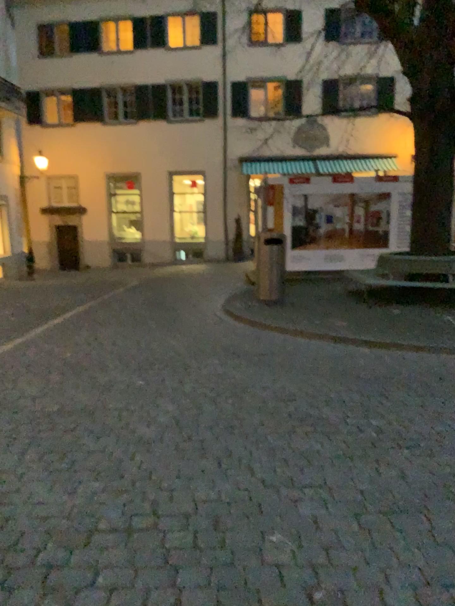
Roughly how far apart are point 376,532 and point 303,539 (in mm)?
343

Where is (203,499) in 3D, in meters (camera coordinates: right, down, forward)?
(-0.12, 1.04, 2.60)

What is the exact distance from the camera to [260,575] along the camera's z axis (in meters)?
2.03

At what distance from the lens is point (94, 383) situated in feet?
14.8

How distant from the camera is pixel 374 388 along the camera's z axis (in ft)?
14.0

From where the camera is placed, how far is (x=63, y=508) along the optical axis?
2.55 metres

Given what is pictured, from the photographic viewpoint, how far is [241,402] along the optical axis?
403 centimetres

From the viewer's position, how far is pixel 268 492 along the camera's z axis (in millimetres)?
2662

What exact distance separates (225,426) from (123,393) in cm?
112

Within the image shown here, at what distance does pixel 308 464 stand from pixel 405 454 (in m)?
0.62

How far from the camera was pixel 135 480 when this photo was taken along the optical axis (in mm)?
2814

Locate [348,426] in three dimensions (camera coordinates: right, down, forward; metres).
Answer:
(0.84, 0.90, 3.52)

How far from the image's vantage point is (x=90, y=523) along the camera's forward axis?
242cm

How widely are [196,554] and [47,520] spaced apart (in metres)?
0.79

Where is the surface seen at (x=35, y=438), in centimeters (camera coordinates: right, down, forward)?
(-128, 95, 342)

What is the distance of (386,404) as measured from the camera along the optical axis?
391 centimetres
